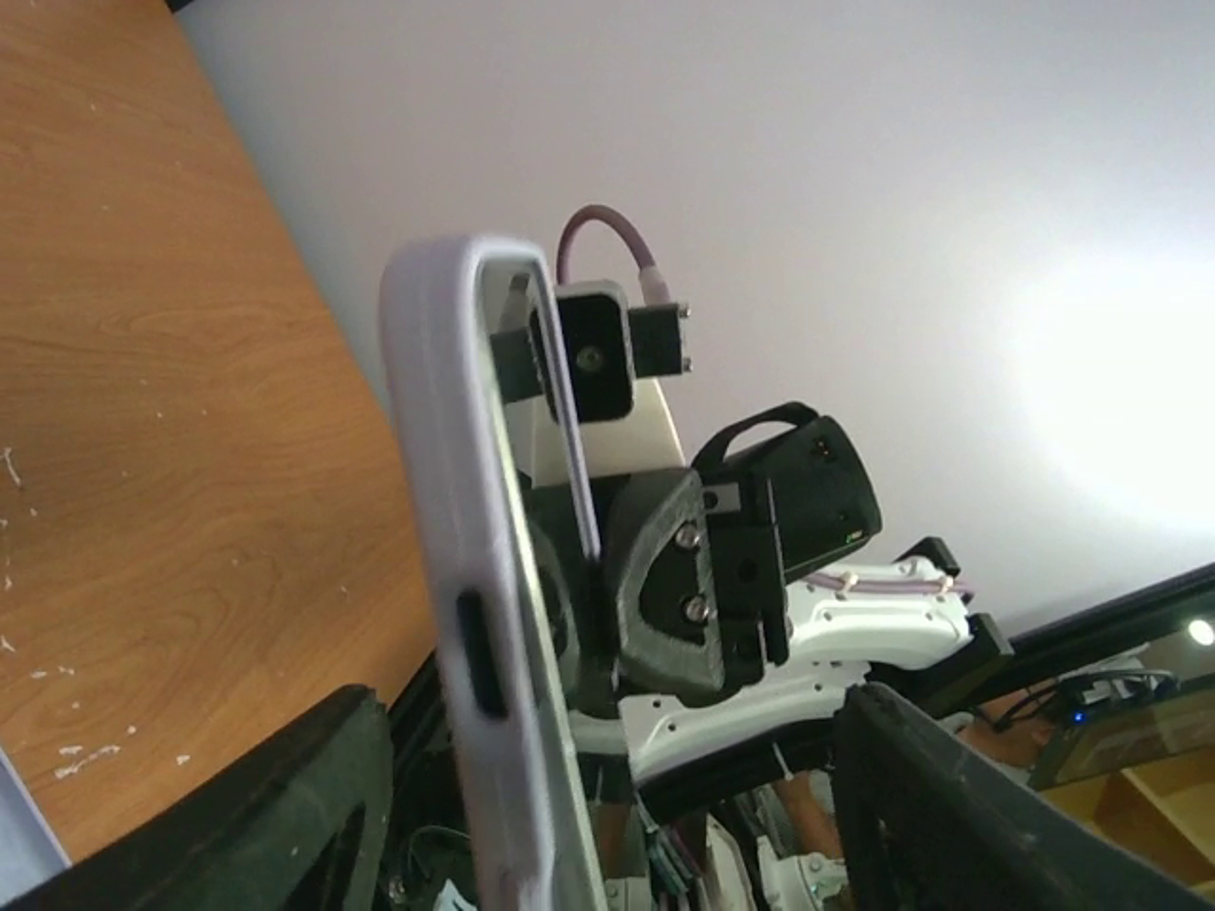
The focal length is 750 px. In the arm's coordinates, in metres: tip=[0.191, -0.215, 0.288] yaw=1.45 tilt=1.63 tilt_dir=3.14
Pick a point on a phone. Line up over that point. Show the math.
Phone: pixel (448, 289)
Where the gripper would land: (534, 762)
Error right in the image ≈ -0.058 m
Error up in the image ≈ 0.009 m
Image right, in the arm's axes = (cos(yaw), sin(yaw)) = (cos(1.45), sin(1.45)) = (0.121, 0.993)
Image up, in the arm's axes = (-sin(yaw), cos(yaw)) = (-0.993, 0.121)
Move = error right × image right + error up × image up = -0.058 × (0.121, 0.993) + 0.009 × (-0.993, 0.121) = (-0.016, -0.057) m
Goal = tip + move = (0.191, -0.215) + (-0.016, -0.057) = (0.175, -0.272) m
Distance to move = √((-0.016)² + (-0.057)²) = 0.059 m
Lined up already (within 0.02 m)? 0.059 ≥ 0.02, so no
